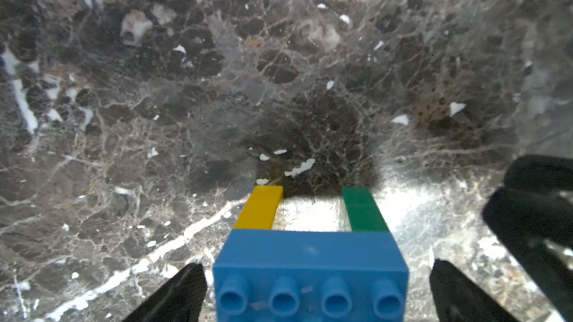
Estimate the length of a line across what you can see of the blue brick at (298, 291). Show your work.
True span ≈ 5.9 cm
Edges: (215, 291), (406, 291)
Span in the image = 406 - 215 = 191 px
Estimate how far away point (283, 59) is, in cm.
11.6
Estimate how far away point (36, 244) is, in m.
0.139
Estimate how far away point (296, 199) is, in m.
0.132
